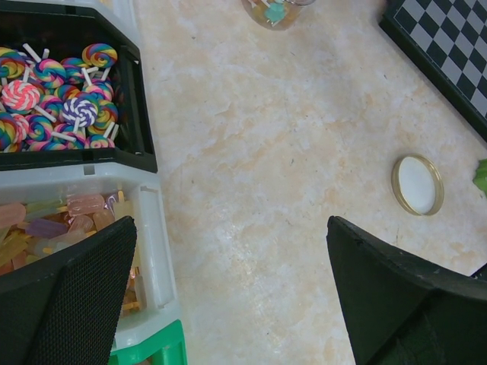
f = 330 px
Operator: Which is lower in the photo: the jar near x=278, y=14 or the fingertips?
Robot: the fingertips
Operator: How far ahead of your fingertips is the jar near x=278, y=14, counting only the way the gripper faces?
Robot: about 0.327 m
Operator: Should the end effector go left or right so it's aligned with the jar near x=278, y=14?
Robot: right
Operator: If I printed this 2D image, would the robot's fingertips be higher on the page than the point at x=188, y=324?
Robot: yes
